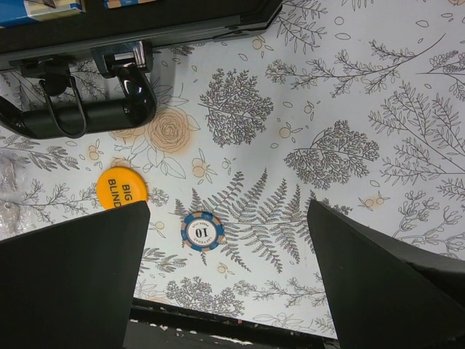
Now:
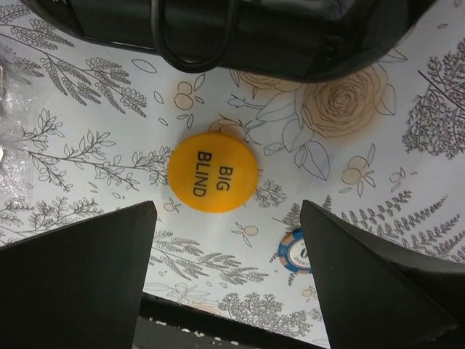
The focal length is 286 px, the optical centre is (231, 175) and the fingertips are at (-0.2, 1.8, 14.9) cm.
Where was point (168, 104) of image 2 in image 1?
[87, 159]
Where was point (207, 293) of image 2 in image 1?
[154, 285]
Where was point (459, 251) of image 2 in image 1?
[305, 206]
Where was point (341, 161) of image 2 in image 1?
[188, 164]
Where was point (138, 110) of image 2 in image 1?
[75, 167]
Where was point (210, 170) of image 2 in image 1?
[117, 189]
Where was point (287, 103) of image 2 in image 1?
[142, 141]
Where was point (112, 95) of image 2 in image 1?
[61, 162]
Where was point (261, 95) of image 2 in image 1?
[128, 141]
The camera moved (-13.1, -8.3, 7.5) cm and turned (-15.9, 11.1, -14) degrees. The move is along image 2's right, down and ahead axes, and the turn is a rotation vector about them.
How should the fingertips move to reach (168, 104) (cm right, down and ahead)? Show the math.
Match in image 1: (87, 159)
Lens distortion: small
Without the rotation = (87, 159) rotated by (15.9, -11.1, 14) degrees = (15, 17)
Shift in x = 15 - 168 = -153 px
Pixels from centre = 15 - 231 = -216 px
Depth = (focal length × move right - pixels from centre × move ahead) / shift = (286 × (-13.1) - (-216) × 7.5) / (-153) = (-3746.6 - (-1620)) / (-153) = -2126.6 / (-153) = 13.9 cm
Right of the camera = (x - centre x) × depth / focal length = (168 - 231) × 13.9 / 286 = -3.1 cm
Down from the camera = (y - centre y) × depth / focal length = (104 - 175) × 13.9 / 286 = -3.5 cm
Offset = (right, down, depth) - fingertips = (-3.1, -3.5, 13.9) - (-0.2, 1.8, 14.9) = (-2.9, -5.3, -1.0) cm
Between the fingers? no
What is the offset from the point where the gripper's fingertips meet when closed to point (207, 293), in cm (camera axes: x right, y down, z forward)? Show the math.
Match in image 1: (154, 285)
Lens distortion: small
Without the rotation = (154, 285) rotated by (15.9, -11.1, 14) degrees = (81, 178)
Shift in x = 81 - 207 = -126 px
Pixels from centre = 81 - 231 = -150 px
Depth = (focal length × move right - pixels from centre × move ahead) / shift = (286 × (-13.1) - (-150) × 7.5) / (-126) = (-3746.6 - (-1125)) / (-126) = -2621.6 / (-126) = 20.8 cm
Right of the camera = (x - centre x) × depth / focal length = (207 - 231) × 20.8 / 286 = -1.7 cm
Down from the camera = (y - centre y) × depth / focal length = (293 - 175) × 20.8 / 286 = 8.6 cm
Offset = (right, down, depth) - fingertips = (-1.7, 8.6, 20.8) - (-0.2, 1.8, 14.9) = (-1.5, 6.8, 5.9) cm
Between the fingers? no
